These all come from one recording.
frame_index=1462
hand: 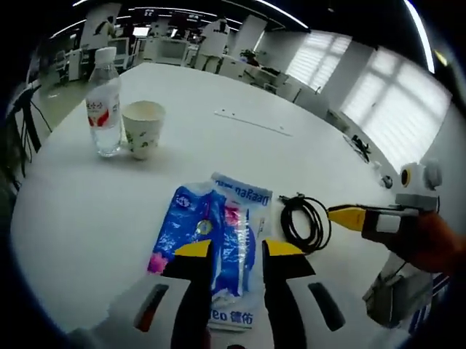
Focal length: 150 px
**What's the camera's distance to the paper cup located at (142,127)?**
Roughly 177 millimeters

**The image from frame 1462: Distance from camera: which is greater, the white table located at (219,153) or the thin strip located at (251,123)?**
The thin strip

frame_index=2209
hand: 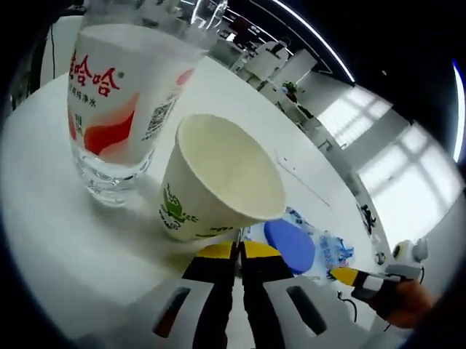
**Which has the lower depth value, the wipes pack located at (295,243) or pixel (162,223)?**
Pixel (162,223)

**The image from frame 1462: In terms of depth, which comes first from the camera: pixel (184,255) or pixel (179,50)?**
Pixel (184,255)

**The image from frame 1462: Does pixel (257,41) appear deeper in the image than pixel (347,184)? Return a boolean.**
True

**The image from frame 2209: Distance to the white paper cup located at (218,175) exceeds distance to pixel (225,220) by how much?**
Roughly 47 millimeters

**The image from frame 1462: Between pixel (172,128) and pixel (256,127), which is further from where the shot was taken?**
Pixel (256,127)

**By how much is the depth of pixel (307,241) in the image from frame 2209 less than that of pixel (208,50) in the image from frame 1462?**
1715 millimeters

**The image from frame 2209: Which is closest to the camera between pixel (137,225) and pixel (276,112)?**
Pixel (137,225)

